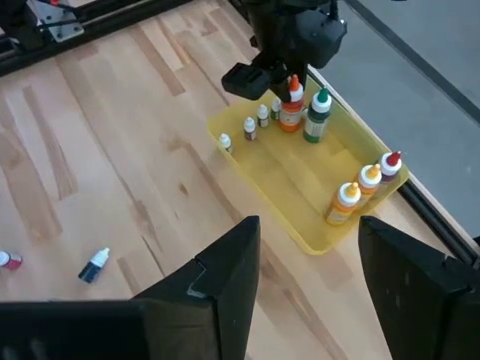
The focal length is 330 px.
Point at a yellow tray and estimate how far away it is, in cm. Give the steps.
Position in the image: (297, 170)
Edges: (261, 192), (348, 113)
Apparent size = √((348 − 261)² + (192 − 113)²) = 118 px
Actual size ≈ 19.1 cm
Depth = focal length × actual size / apparent size = 330 × 19.1 / 118 = 53.4 cm
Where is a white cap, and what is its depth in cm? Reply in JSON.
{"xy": [250, 124], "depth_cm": 50.9}
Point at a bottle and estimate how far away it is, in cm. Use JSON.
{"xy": [319, 111], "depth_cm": 47.2}
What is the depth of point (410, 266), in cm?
7.7
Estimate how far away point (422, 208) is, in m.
0.492
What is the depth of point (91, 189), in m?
0.491
